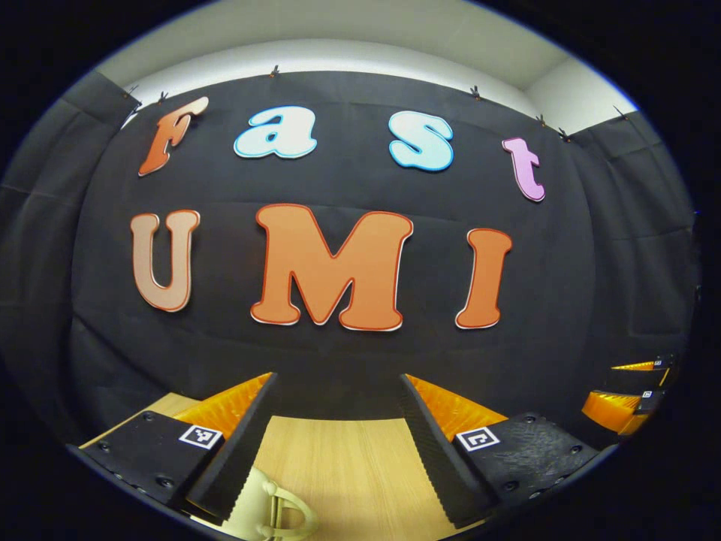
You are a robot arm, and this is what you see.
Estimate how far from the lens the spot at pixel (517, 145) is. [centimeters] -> 63.5 centimeters
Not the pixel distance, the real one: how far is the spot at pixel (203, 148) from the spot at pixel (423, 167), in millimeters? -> 642 millimeters
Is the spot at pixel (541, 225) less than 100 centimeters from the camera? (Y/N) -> Y
